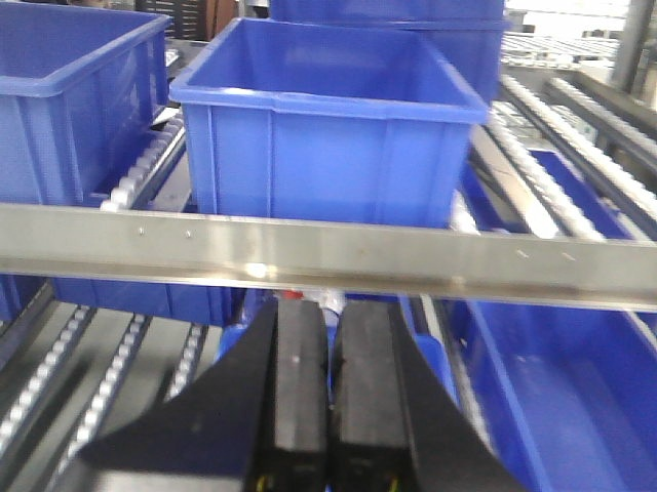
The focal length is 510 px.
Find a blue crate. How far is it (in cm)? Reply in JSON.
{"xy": [315, 122], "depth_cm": 55.6}
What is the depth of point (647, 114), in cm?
119.5
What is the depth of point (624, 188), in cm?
90.0
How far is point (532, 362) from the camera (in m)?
1.248
